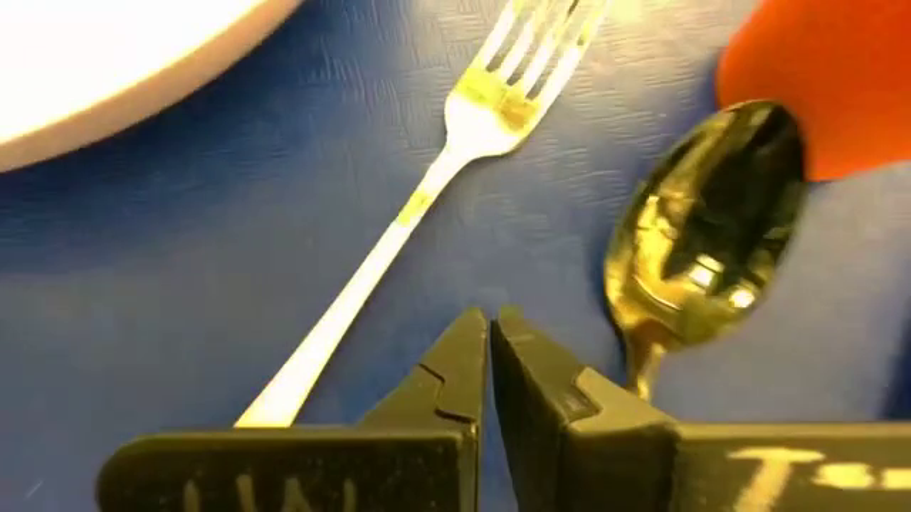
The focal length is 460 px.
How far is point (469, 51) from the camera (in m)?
0.140
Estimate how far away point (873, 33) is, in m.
0.092
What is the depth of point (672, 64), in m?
0.144
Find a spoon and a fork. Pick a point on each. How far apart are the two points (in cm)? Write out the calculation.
Spoon: pixel (703, 229), depth ≈ 11.6 cm
Fork: pixel (501, 98), depth ≈ 13.4 cm
Offset across the image ≈ 6.3 cm
Depth offset = 13.4 − 11.6 = 1.8 cm
Total distance = √(offset across the image² + depth offset²) = √(6.3² + 1.8²) = 6.6 cm
